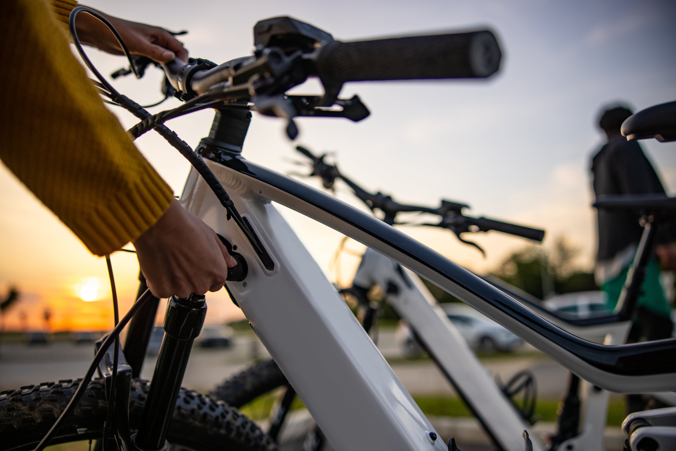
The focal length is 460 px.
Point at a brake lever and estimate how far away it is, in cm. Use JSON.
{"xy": [320, 111], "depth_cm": 39.1}
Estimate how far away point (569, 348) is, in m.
0.449
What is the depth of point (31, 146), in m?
0.324
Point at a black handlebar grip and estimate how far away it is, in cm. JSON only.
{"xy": [411, 57], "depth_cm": 30.5}
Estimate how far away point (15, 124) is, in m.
0.320
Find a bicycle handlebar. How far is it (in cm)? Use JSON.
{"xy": [337, 61], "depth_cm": 32.6}
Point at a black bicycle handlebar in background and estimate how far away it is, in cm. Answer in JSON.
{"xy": [395, 208], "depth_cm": 82.7}
